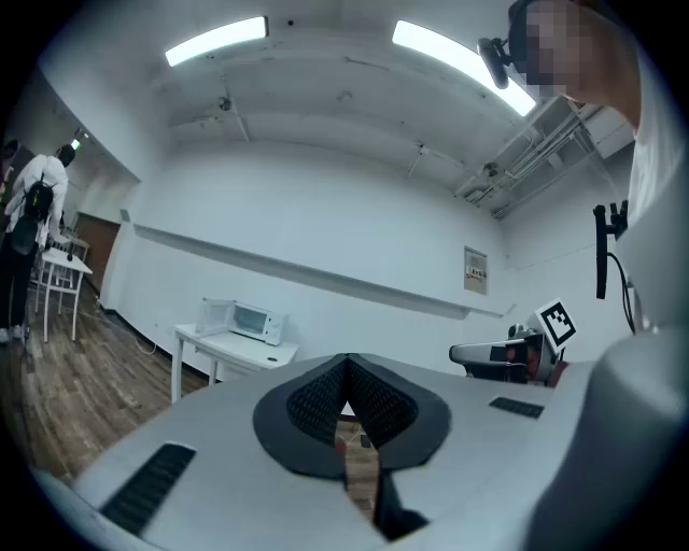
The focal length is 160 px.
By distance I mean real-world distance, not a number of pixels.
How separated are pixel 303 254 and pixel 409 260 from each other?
43.23 inches

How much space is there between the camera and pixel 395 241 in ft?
5.517

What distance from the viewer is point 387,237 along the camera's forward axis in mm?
1678

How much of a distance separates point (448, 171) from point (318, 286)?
7.239ft

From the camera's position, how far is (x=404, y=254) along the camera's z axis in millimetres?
1665

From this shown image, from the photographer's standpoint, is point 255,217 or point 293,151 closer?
point 255,217

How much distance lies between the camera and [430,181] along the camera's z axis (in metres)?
1.951

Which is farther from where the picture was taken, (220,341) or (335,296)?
(335,296)

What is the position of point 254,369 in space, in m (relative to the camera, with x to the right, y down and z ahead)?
(-0.522, 0.547, 0.784)

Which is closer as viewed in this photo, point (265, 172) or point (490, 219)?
point (265, 172)

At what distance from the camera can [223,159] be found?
167.6 centimetres

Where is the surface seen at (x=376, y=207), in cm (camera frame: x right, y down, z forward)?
(34.4, -76.2, 173.9)

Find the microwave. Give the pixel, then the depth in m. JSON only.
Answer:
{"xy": [255, 322], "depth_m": 1.250}

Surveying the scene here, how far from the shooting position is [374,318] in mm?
1624

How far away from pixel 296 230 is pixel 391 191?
48.14 inches

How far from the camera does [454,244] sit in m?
1.791

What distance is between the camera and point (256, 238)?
4.958ft

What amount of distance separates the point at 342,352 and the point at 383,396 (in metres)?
1.618
